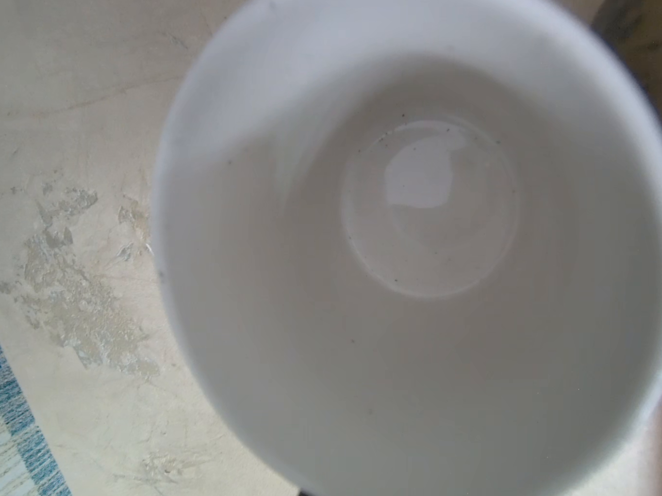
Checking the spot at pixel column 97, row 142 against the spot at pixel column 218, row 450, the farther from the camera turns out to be the spot at pixel column 218, row 450.
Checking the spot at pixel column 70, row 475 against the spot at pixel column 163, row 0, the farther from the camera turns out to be the spot at pixel column 70, row 475.
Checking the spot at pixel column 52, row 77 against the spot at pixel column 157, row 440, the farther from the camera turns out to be the spot at pixel column 157, row 440.
